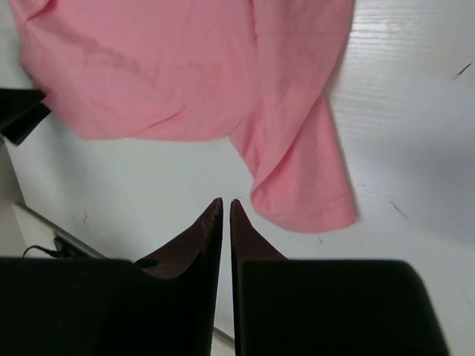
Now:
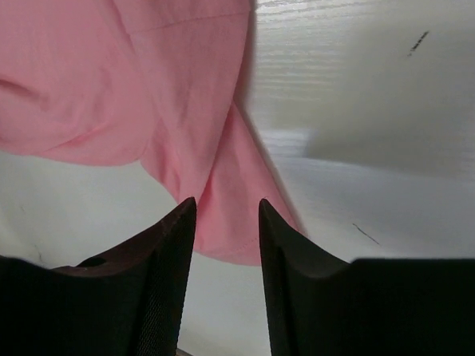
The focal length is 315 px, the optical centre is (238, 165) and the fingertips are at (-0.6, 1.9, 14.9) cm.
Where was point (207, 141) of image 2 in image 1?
[294, 122]
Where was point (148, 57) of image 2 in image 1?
[268, 53]
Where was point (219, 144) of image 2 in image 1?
[302, 126]
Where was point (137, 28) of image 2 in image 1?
[266, 31]
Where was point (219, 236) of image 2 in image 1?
[287, 201]
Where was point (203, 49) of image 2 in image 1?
[309, 54]
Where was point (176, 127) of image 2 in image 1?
[272, 107]
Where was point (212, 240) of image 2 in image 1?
[279, 205]
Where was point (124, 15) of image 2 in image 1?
[258, 21]
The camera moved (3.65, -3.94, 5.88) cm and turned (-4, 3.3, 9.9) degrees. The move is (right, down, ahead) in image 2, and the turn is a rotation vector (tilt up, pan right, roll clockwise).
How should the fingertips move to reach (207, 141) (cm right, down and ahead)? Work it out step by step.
Match in image 1: (294, 122)
Lens distortion: small
Corrected for the turn = (294, 122) rotated by (4, -3.3, -9.9) degrees = (266, 92)
Disparity in x = 266 - 207 = 59 px
Pixels from centre = 266 - 238 = 28 px
Depth = (focal length * move right - pixels from centre * move ahead) / disparity = (315 * 3.65 - 28 * 5.88) / 59 = (1149.75 - 164.64) / 59 = 985.11 / 59 = 16.7 cm
Right of the camera = (x - centre x) * depth / focal length = (207 - 238) * 16.7 / 315 = -1.6 cm
Down from the camera = (y - centre y) * depth / focal length = (141 - 165) * 16.7 / 315 = -1.3 cm
From the fingertips = (right, down, depth) - fingertips = (-1.6, -1.3, 16.7) - (-0.6, 1.9, 14.9) = (-1.0, -3.2, 1.8) cm
If I closed now, would that point be between the fingertips? no
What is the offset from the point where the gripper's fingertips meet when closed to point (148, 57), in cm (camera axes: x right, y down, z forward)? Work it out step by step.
Match in image 1: (268, 53)
Lens distortion: small
Corrected for the turn = (268, 53) rotated by (4, -3.3, -9.9) degrees = (228, 26)
Disparity in x = 228 - 148 = 80 px
Pixels from centre = 228 - 238 = -10 px
Depth = (focal length * move right - pixels from centre * move ahead) / disparity = (315 * 3.65 - (-10) * 5.88) / 80 = (1149.75 - (-58.8)) / 80 = 1208.55 / 80 = 15.1 cm
Right of the camera = (x - centre x) * depth / focal length = (148 - 238) * 15.1 / 315 = -4.3 cm
Down from the camera = (y - centre y) * depth / focal length = (57 - 165) * 15.1 / 315 = -5.2 cm
From the fingertips = (right, down, depth) - fingertips = (-4.3, -5.2, 15.1) - (-0.6, 1.9, 14.9) = (-3.7, -7.1, 0.2) cm
If I closed now, would that point be between the fingertips? no
